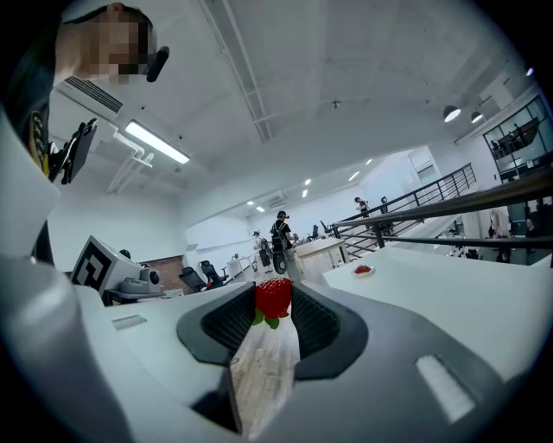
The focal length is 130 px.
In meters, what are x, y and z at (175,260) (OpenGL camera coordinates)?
(-2.519, -1.032, -2.728)

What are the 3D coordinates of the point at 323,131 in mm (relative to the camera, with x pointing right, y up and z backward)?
(1149, 2121, -2693)

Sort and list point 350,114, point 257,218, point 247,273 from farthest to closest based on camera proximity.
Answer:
1. point 257,218
2. point 247,273
3. point 350,114

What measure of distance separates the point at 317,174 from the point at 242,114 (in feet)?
6.493

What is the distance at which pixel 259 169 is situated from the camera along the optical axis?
2885 millimetres

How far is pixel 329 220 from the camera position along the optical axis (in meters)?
5.672

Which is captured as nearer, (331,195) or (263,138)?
(263,138)

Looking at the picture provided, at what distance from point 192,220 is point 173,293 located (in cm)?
186.2

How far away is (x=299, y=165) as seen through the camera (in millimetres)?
2802

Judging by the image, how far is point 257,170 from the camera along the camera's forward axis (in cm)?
288.8

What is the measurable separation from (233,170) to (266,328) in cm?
319.0

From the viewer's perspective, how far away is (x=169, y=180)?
2.655 metres

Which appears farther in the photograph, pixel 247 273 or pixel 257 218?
pixel 257 218

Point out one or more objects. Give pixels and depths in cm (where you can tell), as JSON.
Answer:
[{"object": "red strawberry", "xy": [273, 297]}, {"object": "plate", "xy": [362, 275], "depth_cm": 65.8}]

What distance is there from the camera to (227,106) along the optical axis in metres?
1.741

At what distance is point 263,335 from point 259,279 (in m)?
2.550

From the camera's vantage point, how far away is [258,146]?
288.5 cm

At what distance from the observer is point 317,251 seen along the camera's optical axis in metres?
1.934
